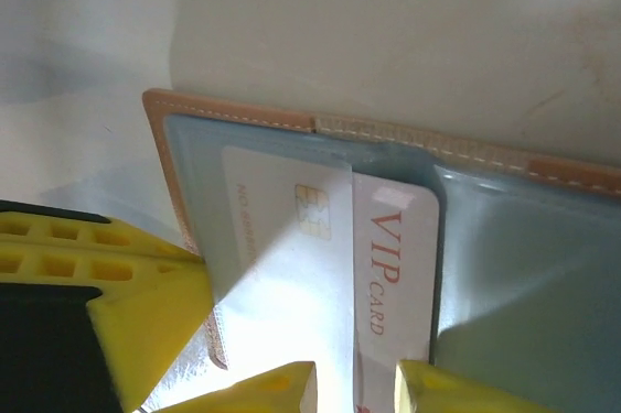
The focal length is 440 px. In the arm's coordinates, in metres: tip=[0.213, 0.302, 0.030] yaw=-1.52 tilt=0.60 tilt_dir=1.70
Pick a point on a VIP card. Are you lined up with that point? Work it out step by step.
VIP card: at (392, 272)
Spot straight below the gripper: (388, 346)
Error right in the picture ~ 0.000 m
Error up in the picture ~ 0.021 m
Picture right, in the arm's axes = (cos(yaw), sin(yaw)) = (cos(-1.52), sin(-1.52)) = (0.051, -0.999)
Picture up, in the arm's axes = (-sin(yaw), cos(yaw)) = (0.999, 0.051)
Move = error right * picture right + error up * picture up = 0.000 * (0.051, -0.999) + 0.021 * (0.999, 0.051) = (0.021, 0.001) m
Goal = tip + move = (0.213, 0.302) + (0.021, 0.001) = (0.234, 0.303) m
Distance to move = sqrt(0.021**2 + 0.001**2) = 0.021 m
Lined up (within 0.02 m)? 0.021 >= 0.02, so no
